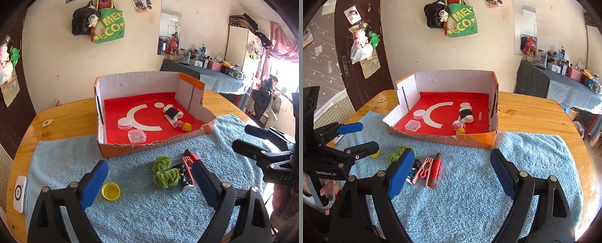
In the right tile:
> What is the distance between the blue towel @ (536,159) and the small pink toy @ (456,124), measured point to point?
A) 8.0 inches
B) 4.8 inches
A)
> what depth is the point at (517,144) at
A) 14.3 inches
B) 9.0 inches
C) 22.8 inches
B)
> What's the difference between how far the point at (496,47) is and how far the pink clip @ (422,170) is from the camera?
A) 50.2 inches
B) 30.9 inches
B)
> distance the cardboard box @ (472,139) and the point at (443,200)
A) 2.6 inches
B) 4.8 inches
B)
